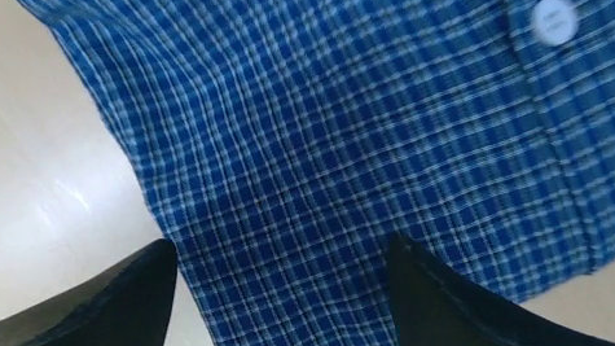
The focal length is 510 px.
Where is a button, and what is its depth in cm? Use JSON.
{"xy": [553, 14], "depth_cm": 13.4}
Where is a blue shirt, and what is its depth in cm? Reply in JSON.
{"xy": [324, 69], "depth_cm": 14.2}
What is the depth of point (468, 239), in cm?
14.6
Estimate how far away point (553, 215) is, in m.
0.143
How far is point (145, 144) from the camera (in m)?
0.158
